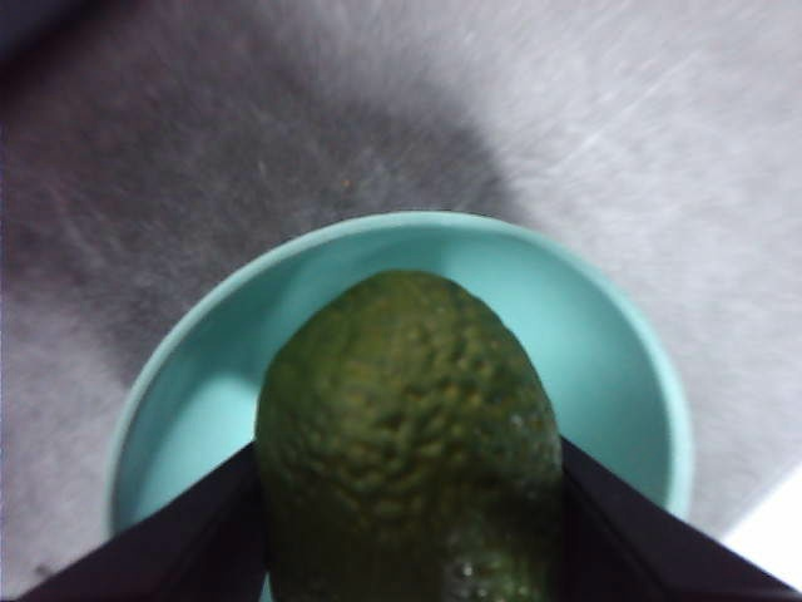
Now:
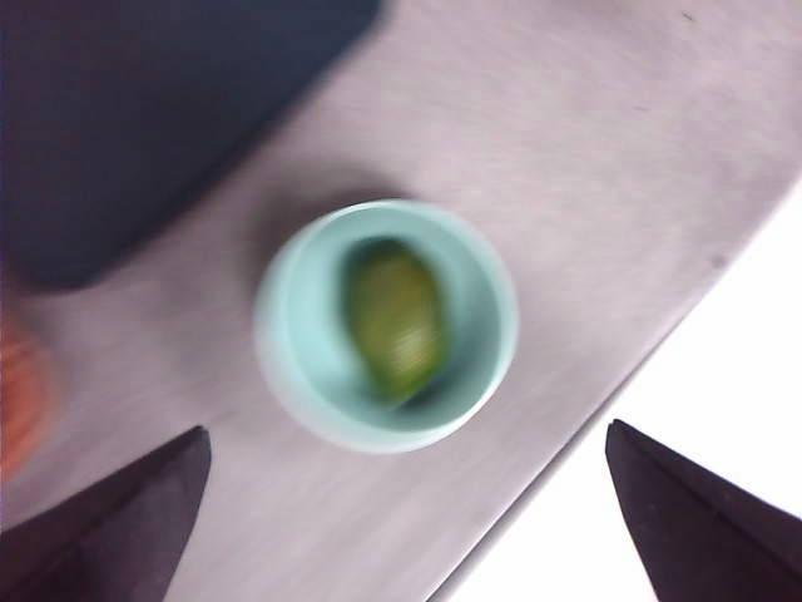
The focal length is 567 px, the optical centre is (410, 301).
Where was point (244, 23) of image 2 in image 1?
out of view
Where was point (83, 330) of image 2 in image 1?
out of view
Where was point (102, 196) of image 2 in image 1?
out of view
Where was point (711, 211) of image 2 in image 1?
out of view
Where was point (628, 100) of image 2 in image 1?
out of view
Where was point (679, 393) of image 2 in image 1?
out of view
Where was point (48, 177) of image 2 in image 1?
out of view
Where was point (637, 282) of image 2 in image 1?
out of view
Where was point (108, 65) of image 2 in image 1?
out of view
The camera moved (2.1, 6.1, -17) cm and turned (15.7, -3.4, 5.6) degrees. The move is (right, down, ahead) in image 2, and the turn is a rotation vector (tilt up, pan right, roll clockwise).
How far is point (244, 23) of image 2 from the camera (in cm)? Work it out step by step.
In image 1: out of view, so can't triangulate
Depth: about 33.0 cm
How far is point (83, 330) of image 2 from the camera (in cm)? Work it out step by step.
In image 1: out of view, so can't triangulate
Depth: about 30.9 cm
